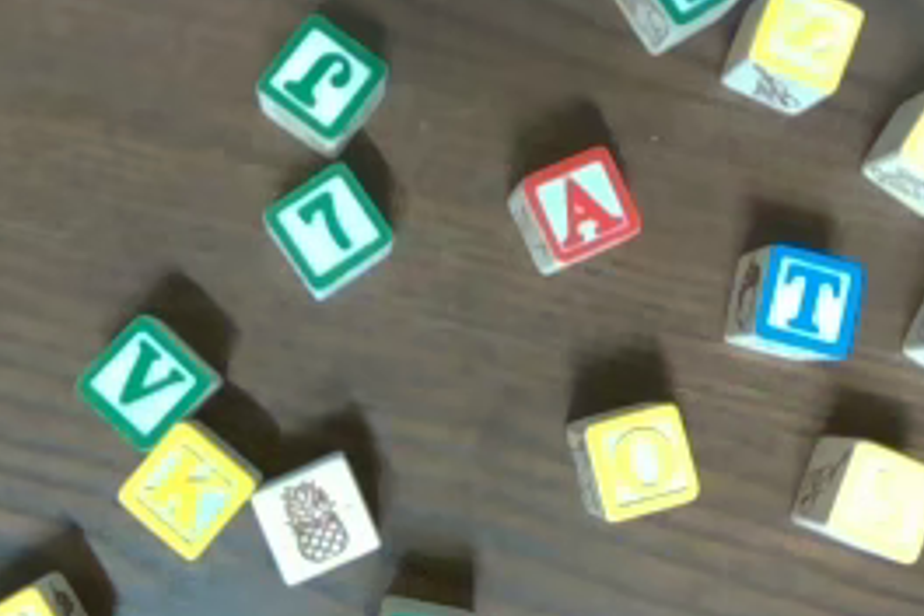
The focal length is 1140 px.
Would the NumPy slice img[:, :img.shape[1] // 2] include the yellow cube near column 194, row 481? yes
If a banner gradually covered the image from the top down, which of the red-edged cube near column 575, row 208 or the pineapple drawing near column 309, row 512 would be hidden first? the red-edged cube
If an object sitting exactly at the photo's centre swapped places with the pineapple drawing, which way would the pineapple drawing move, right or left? right
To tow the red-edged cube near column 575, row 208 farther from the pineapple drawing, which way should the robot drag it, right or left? right
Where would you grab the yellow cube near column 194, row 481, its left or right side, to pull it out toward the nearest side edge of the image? left
